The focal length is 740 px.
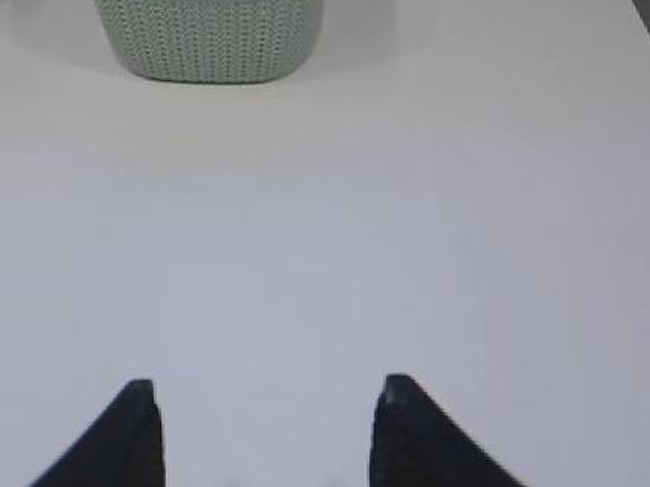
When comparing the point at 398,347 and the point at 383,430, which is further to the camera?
the point at 398,347

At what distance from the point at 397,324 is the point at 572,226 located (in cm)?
12.9

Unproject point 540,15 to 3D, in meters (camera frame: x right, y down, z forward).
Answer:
(0.161, -0.171, 0.572)

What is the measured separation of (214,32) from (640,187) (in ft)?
0.906

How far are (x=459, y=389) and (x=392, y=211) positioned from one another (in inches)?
4.59

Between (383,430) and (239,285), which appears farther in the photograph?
(239,285)

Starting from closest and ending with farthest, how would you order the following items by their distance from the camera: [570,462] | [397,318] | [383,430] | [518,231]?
1. [383,430]
2. [570,462]
3. [397,318]
4. [518,231]

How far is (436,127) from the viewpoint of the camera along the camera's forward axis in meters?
0.488

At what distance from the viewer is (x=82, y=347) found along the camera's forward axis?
14.46 inches

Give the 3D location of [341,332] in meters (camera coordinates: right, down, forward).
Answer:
(0.009, 0.046, 0.387)

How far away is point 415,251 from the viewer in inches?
16.72

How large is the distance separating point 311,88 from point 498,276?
183 mm

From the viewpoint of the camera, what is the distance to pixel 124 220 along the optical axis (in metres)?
0.419

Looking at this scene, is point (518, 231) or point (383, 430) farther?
point (518, 231)

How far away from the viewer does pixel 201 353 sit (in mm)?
372

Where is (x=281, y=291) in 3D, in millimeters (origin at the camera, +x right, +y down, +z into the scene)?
(-24, 26, 399)

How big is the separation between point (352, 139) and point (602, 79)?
0.188 metres

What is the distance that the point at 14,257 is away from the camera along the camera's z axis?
397 mm

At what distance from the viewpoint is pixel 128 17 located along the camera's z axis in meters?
0.445

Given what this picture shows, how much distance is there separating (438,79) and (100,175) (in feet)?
0.782

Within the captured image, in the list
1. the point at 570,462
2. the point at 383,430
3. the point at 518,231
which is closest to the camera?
the point at 383,430

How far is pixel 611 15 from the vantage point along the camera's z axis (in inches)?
22.69

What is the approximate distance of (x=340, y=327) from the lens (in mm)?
389
